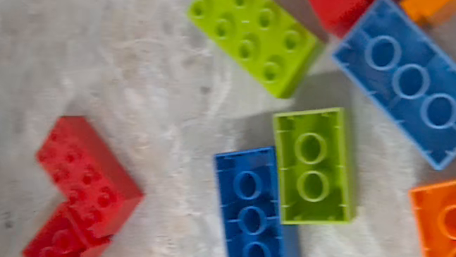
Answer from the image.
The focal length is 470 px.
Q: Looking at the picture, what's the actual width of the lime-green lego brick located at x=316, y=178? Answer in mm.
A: 32 millimeters
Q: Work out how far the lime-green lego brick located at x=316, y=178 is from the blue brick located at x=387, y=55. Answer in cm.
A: 6.1 centimeters
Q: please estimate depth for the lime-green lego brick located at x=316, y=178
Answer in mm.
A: 221 millimeters
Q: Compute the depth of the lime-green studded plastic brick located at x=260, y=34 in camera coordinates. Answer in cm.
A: 22.2 centimeters
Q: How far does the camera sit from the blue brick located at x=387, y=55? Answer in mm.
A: 202 millimeters
